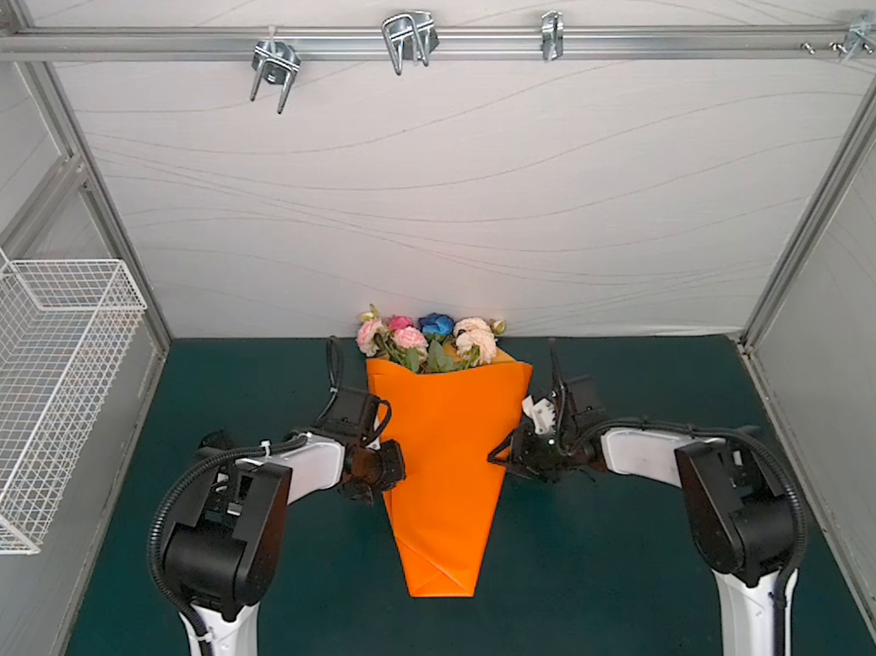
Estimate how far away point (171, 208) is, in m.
1.03
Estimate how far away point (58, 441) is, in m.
0.64
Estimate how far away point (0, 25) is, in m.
0.78
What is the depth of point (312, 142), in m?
0.94
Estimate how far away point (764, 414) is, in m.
1.14
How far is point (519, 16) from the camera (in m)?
0.82
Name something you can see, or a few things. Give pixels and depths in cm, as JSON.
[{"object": "small metal bracket", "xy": [552, 38], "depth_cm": 80.4}, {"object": "aluminium top crossbar", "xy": [8, 44], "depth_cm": 79.1}, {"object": "right metal bolt clamp", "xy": [858, 35], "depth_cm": 78.4}]
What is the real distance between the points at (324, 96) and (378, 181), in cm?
15.4
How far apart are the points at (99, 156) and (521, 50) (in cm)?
66.2
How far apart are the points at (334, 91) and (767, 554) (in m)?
0.81
